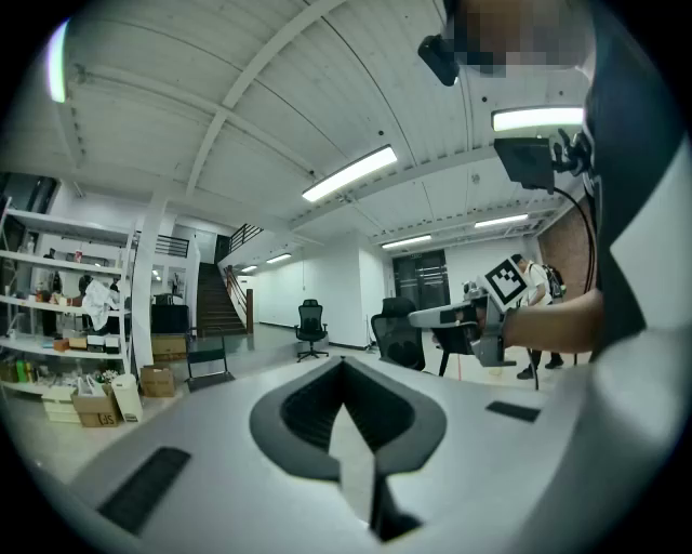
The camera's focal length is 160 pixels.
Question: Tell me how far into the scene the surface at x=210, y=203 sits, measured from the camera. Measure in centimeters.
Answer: About 212.0 centimeters.

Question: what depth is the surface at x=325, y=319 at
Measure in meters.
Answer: Estimated at 4.272 meters.

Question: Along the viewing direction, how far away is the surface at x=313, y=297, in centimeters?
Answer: 464.1 centimeters or so.

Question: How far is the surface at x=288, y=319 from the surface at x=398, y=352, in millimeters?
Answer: Somewhere around 4603 millimeters.

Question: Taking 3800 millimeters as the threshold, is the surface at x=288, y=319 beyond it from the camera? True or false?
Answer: True.

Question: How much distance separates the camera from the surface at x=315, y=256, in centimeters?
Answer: Close to 473.6 centimeters.

